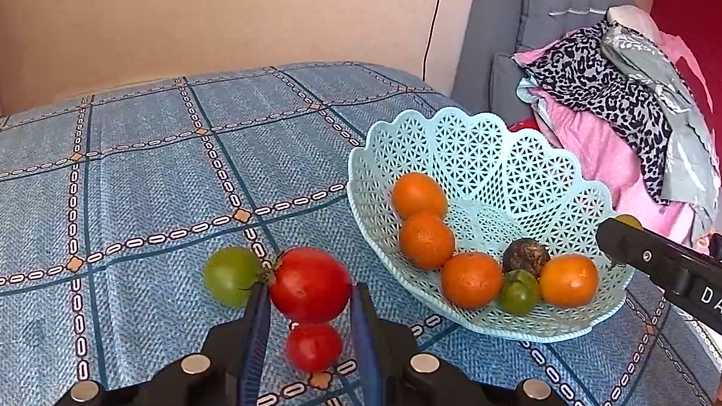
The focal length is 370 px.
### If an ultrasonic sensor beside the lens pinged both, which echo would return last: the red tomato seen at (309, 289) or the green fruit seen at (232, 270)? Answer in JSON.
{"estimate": "the green fruit"}

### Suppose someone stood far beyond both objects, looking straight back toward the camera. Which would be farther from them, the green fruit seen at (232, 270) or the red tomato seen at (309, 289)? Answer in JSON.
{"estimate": "the red tomato"}

